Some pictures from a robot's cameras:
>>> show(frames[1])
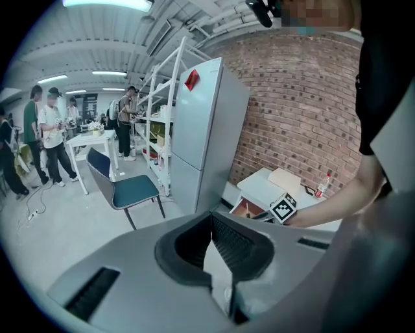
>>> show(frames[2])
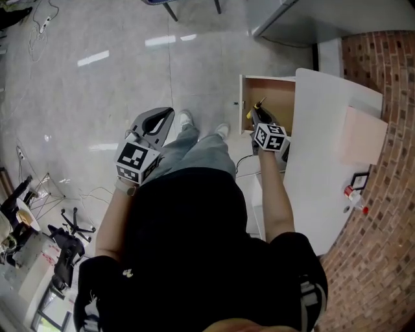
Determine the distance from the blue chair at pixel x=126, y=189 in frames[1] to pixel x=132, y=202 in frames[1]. The distance is about 0.189 meters.
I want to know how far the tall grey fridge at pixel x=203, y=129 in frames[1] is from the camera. Close to 0.674 meters.
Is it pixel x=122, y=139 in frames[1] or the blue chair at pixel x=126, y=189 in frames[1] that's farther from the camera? Pixel x=122, y=139 in frames[1], by depth.
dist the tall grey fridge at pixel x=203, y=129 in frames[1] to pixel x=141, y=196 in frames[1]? Straight line: 0.740 meters.
